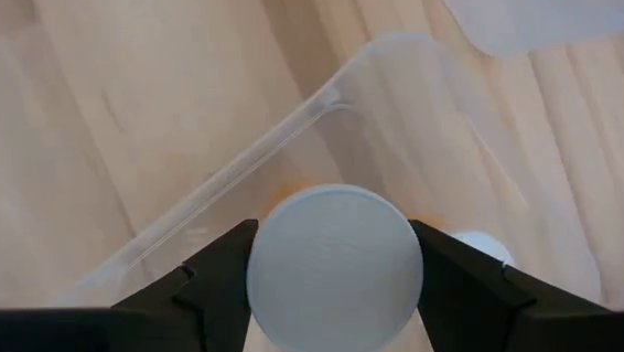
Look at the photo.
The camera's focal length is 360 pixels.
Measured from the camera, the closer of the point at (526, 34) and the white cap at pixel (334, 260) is the white cap at pixel (334, 260).
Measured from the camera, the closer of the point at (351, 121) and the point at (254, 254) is the point at (254, 254).
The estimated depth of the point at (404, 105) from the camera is 8 inches.
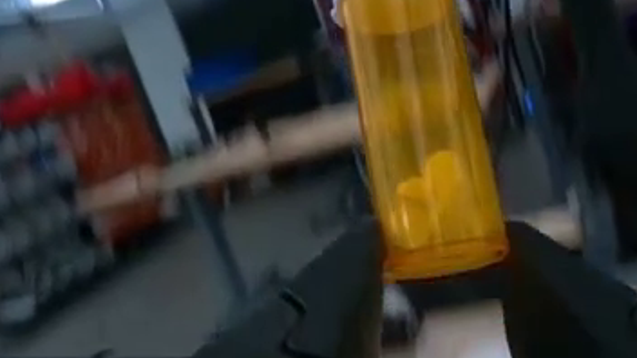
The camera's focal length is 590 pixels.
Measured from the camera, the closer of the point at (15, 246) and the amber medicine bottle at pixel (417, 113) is the amber medicine bottle at pixel (417, 113).
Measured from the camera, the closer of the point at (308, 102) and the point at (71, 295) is the point at (308, 102).
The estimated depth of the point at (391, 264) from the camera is 4 inches.
